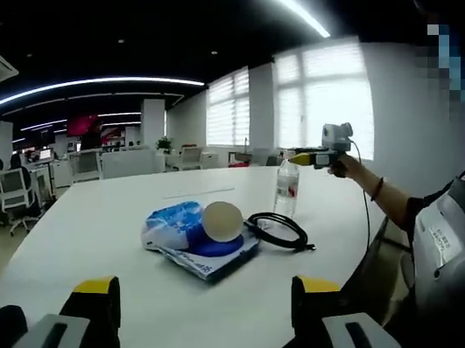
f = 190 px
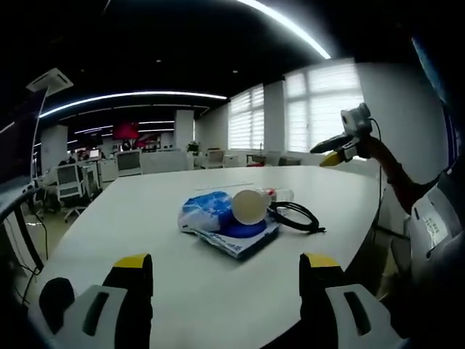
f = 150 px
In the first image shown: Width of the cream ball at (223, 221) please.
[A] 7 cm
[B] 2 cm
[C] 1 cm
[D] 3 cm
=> A
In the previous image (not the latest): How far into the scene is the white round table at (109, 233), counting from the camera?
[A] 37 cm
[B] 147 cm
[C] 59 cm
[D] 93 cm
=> A
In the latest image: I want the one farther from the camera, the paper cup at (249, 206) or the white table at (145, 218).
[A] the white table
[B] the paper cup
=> A
